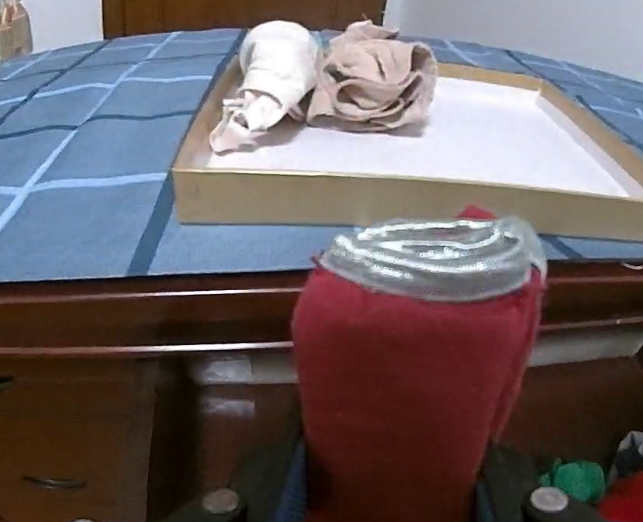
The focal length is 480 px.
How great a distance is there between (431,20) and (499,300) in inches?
59.22

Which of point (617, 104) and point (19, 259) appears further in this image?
point (617, 104)

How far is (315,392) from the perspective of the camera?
0.297ft

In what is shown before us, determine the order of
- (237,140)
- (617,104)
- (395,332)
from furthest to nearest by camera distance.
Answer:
(617,104) → (237,140) → (395,332)

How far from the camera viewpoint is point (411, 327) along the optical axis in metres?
0.083

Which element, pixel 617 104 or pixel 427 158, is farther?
pixel 617 104

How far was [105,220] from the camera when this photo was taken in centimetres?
23.3

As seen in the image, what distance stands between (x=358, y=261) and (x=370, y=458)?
3.9cm

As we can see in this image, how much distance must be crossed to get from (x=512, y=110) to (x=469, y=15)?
978 millimetres

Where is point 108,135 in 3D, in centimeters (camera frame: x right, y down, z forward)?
(-16.0, -9.4, 32.2)

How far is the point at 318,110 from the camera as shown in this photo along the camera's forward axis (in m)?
0.316

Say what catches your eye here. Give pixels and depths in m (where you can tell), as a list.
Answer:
- beige garment (374, 85): 0.299 m
- rolled dark red underwear (406, 381): 0.084 m
- shallow tan tray (428, 212)

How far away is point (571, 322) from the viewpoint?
25.9 centimetres

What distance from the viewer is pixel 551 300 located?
0.760ft

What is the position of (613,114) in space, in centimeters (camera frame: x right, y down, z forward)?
(34.5, -18.6, 47.7)

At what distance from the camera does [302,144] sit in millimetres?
314

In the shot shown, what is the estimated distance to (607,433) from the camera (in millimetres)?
308

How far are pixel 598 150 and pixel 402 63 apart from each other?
0.593 ft
